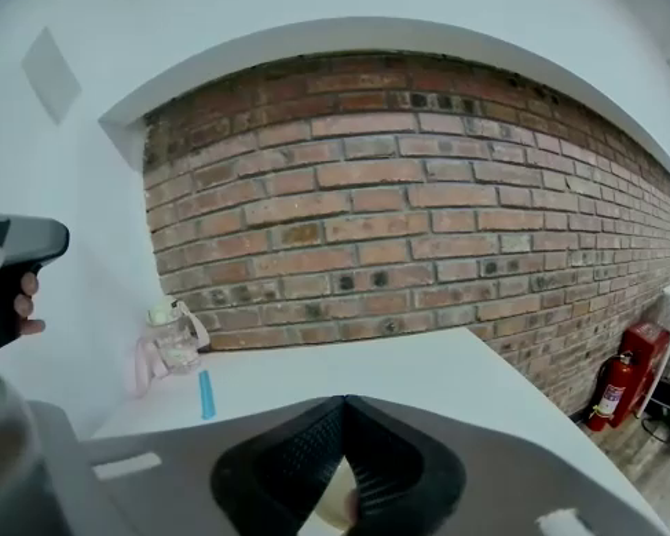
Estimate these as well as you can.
Input: I want to know how far the spot at (310, 306) is from the camera. Measure in m. Round it.
Output: Approx. 0.48 metres
Input: I want to know how far the spot at (354, 285) is from the camera. Measure in m. Round it.
Output: Approx. 0.46 metres
Input: I want to know how far the spot at (355, 350) is from the camera. Measure in m. Round it.
Output: Approx. 0.44 metres
Input: I want to know how far the spot at (519, 160) is from the camera. Measure in m. Round it.
Output: Approx. 0.40 metres
Input: I want to know how far the spot at (377, 239) is from the camera. Measure in m. Round it.
Output: Approx. 0.45 metres
Input: I want to know how far the spot at (266, 146) is from the camera. Measure in m. Round it.
Output: Approx. 0.43 metres
